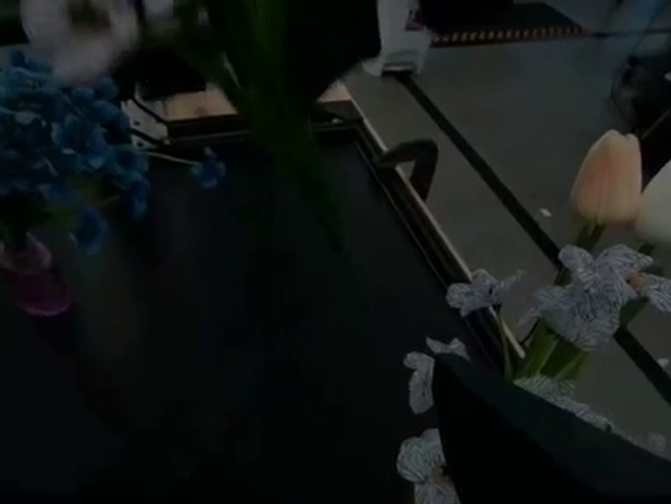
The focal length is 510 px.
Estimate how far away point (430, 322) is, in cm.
56.6
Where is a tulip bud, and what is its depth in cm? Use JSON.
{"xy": [608, 178], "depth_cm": 24.9}
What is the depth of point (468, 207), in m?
2.070
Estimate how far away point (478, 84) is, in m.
2.780
